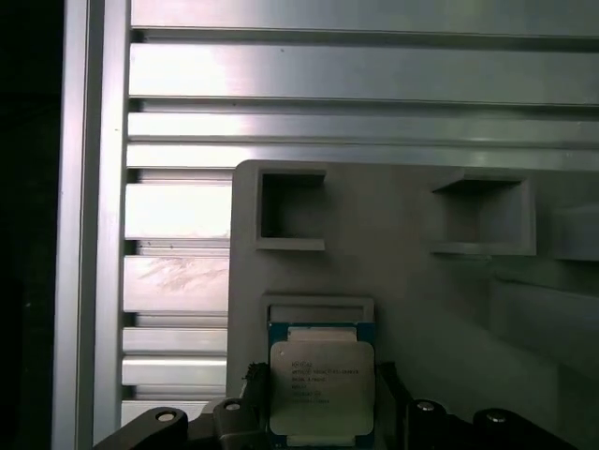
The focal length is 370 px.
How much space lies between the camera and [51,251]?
3.375 feet

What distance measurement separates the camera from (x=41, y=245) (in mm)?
1029

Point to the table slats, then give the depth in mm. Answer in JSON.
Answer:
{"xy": [328, 76], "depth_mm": 208}

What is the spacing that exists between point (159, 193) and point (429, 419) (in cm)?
16.9

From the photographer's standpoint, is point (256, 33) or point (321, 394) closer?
point (321, 394)

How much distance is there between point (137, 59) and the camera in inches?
8.13

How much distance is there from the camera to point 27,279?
102.7cm

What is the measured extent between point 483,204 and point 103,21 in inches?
9.16

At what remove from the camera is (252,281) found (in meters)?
0.198

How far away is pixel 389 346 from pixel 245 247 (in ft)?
0.308

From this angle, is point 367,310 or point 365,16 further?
point 365,16

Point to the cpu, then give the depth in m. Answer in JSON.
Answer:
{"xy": [320, 388], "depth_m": 0.150}

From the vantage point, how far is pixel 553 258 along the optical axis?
201 mm

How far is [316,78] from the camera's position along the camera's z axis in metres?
0.208

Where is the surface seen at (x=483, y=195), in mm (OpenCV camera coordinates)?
(97, -18, 193)

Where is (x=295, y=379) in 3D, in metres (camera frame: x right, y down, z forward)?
(-0.001, 0.060, 0.150)

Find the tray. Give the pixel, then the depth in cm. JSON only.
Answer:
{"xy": [421, 310], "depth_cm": 19.9}

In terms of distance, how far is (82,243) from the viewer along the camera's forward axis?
0.203m

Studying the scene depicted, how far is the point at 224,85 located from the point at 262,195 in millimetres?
82

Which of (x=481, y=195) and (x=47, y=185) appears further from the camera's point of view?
(x=47, y=185)
